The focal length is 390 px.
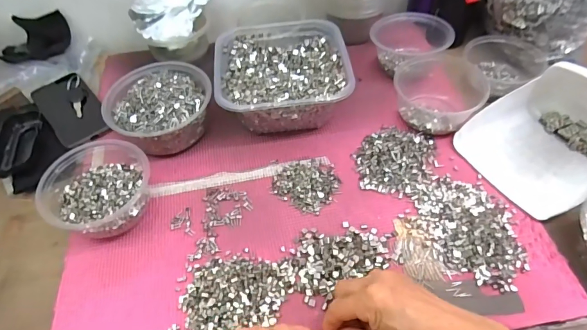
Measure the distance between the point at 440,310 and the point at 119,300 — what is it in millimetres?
309

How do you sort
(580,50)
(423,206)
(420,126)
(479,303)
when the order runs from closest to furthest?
(479,303) → (423,206) → (420,126) → (580,50)

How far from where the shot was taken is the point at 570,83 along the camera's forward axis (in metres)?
0.48

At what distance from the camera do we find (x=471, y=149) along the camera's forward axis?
493mm

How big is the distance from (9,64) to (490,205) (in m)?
0.73

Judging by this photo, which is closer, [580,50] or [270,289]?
[270,289]

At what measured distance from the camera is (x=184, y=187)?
0.48 m

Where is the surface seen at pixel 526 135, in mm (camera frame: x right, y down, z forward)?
(310, -39, 516)

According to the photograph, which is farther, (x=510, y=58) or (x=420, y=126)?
(x=510, y=58)

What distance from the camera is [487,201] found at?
0.45m

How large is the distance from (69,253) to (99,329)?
0.10 m

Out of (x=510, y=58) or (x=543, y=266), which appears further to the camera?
(x=510, y=58)

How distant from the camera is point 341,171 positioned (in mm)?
486

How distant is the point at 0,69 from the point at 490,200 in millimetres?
738

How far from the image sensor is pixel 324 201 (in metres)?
0.46

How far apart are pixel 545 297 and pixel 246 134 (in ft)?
1.26

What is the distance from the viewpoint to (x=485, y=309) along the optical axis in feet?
1.24

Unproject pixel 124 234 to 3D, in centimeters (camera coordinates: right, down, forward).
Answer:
(-19.5, 8.0, 44.8)

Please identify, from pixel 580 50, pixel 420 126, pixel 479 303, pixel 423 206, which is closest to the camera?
pixel 479 303

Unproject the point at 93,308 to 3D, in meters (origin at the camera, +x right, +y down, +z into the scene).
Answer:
(-0.203, 0.146, 0.395)

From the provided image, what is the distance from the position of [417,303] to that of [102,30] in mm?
651

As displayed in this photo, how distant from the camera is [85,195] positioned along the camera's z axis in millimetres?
439

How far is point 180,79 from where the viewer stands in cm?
52.4
